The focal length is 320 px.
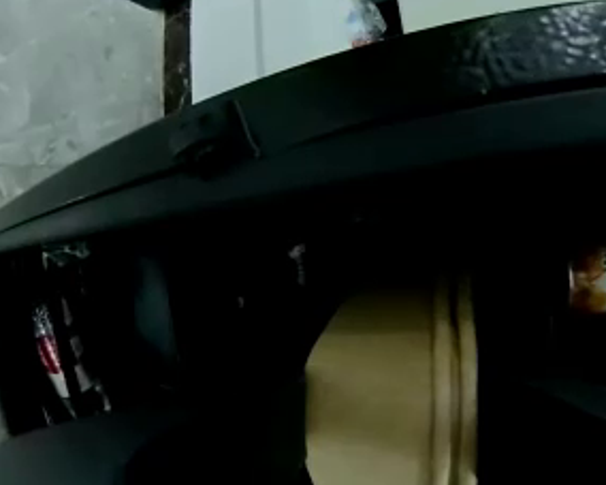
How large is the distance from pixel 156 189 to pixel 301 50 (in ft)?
1.676

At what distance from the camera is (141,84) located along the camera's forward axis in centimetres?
65.9

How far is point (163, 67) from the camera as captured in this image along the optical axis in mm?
695

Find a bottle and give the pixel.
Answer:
[48, 351]

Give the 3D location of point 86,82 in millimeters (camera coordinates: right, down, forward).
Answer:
(-439, -297, 557)

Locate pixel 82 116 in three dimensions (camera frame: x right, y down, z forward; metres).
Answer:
(-0.432, -0.226, 0.557)

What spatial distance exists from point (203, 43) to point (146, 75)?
0.535ft

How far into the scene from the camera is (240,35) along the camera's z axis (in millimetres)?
558

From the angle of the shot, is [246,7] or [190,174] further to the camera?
[246,7]

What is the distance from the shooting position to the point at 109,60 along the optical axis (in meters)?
0.590

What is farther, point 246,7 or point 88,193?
point 246,7

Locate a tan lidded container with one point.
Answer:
(389, 419)

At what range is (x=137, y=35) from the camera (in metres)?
0.633

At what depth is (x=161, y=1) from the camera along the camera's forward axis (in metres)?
0.651

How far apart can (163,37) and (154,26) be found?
33 millimetres

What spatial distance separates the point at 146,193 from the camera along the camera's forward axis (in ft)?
0.416

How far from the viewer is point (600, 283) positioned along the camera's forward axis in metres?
0.186

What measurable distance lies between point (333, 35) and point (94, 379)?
738mm
